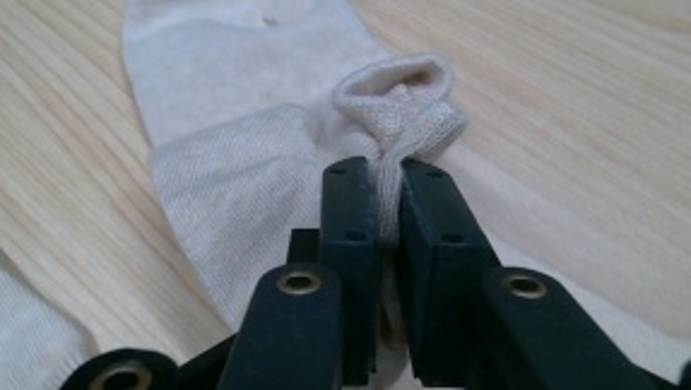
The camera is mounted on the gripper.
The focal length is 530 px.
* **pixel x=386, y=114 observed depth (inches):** 4.3
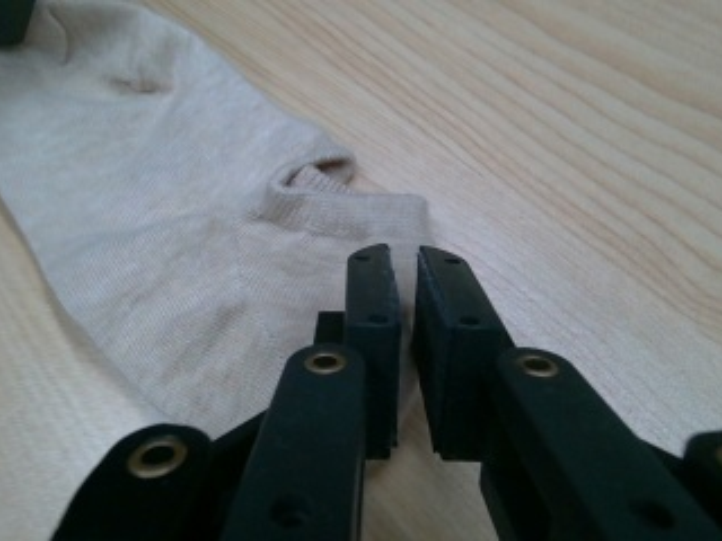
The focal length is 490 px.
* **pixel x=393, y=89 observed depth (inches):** 6.4
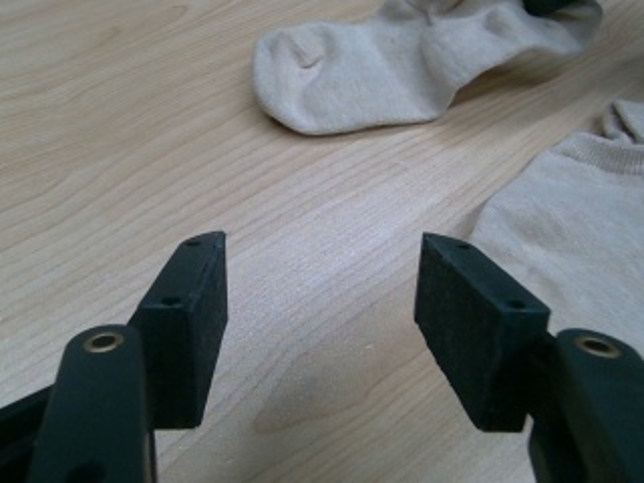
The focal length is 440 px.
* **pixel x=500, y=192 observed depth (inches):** 7.2
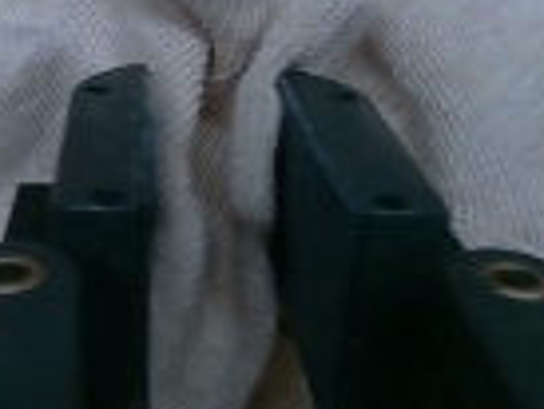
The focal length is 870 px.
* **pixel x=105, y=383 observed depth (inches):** 2.9
